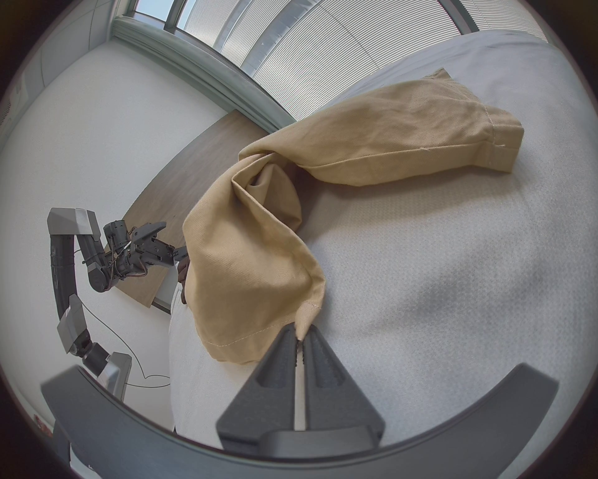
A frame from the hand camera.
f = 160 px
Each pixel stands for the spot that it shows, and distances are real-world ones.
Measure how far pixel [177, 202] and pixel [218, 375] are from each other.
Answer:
about 39.1 inches
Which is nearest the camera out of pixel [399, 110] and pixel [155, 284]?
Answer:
pixel [399, 110]
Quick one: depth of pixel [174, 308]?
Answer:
about 20.8 inches
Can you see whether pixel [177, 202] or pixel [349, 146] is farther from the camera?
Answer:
pixel [177, 202]
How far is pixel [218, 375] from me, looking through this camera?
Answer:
about 4.6 inches
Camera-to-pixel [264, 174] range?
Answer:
about 4.5 inches
